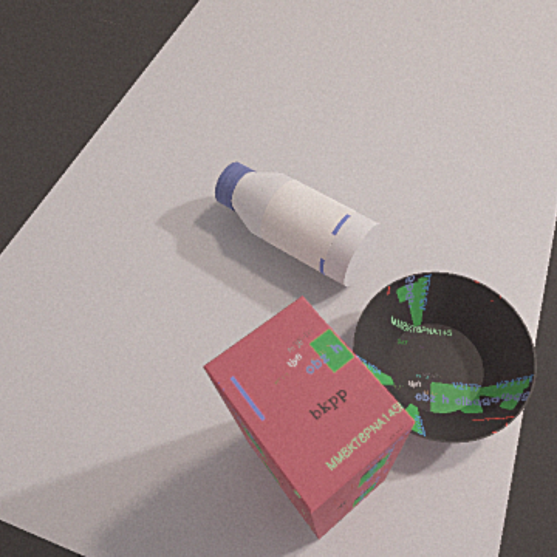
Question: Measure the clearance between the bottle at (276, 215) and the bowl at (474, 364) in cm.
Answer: 2 cm.

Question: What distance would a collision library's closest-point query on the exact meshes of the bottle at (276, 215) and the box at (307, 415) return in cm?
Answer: 6 cm.

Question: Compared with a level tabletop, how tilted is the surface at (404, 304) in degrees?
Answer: 50 degrees.

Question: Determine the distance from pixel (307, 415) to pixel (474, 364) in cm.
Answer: 16 cm.

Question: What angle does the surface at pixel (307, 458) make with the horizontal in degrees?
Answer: 0 degrees.

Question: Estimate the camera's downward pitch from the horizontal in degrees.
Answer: 60 degrees.

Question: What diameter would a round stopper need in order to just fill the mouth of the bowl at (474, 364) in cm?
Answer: 10 cm.

